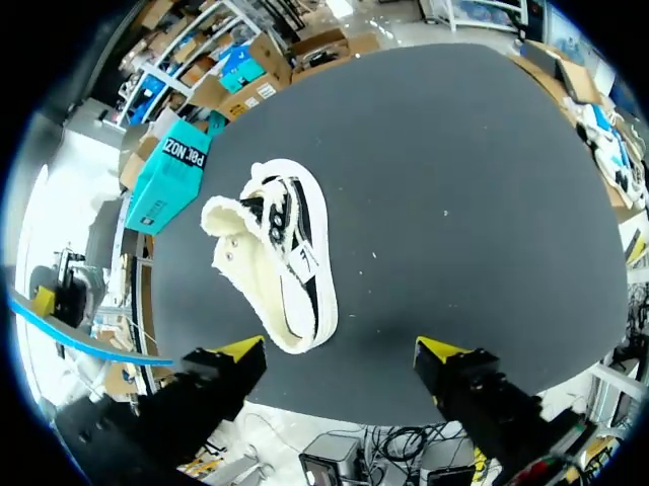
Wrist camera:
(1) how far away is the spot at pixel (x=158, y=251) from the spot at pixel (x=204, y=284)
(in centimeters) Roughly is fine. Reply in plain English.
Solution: The Euclidean distance from the spot at pixel (x=204, y=284) to the spot at pixel (x=158, y=251) measures 39 cm.
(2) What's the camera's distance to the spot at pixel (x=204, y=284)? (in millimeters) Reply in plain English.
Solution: In camera coordinates, the spot at pixel (x=204, y=284) has a depth of 374 mm.
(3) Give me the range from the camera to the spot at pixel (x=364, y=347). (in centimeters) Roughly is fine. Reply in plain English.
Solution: The depth of the spot at pixel (x=364, y=347) is 23 cm.
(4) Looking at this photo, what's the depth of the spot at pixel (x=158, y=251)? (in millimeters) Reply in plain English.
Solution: The depth of the spot at pixel (x=158, y=251) is 541 mm.
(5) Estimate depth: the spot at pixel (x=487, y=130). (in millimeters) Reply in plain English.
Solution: From the lens, the spot at pixel (x=487, y=130) is about 203 mm away.
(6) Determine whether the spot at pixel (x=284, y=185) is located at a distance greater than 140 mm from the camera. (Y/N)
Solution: Y
